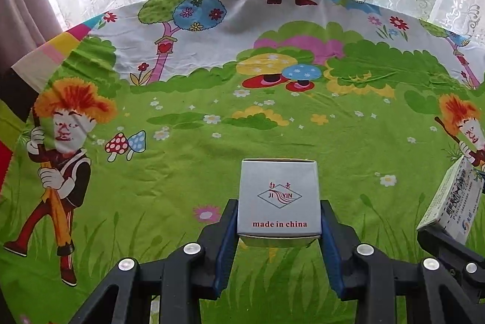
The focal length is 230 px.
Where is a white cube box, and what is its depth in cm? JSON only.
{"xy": [280, 199], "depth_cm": 10.8}
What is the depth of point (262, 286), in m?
0.161
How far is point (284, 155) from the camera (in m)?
0.235
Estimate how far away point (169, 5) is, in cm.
34.4
